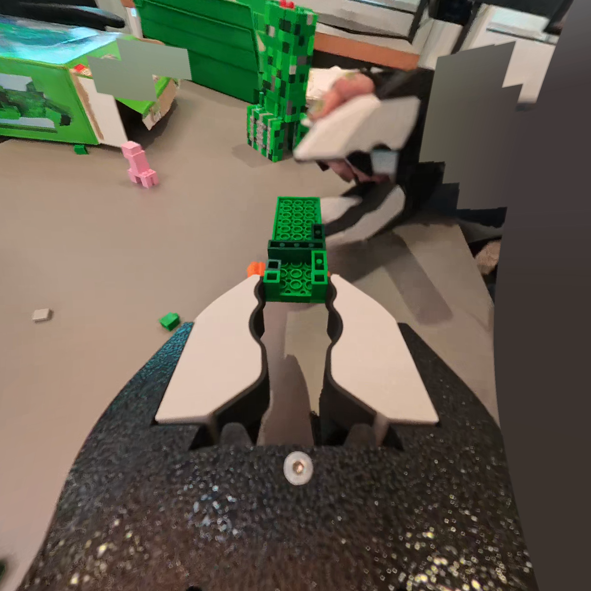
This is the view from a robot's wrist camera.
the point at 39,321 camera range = 0.168 meters.
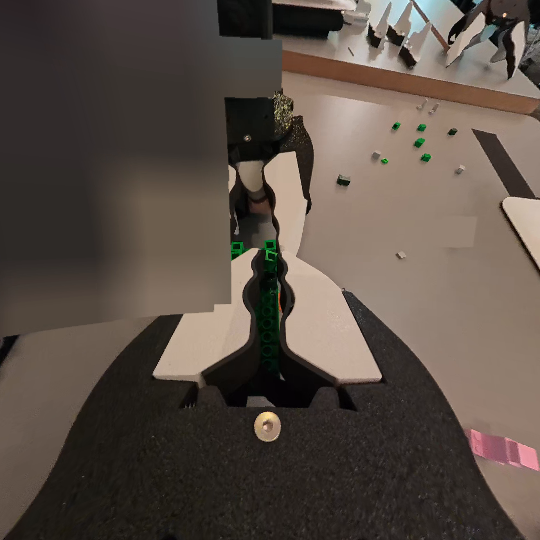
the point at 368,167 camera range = 0.346 meters.
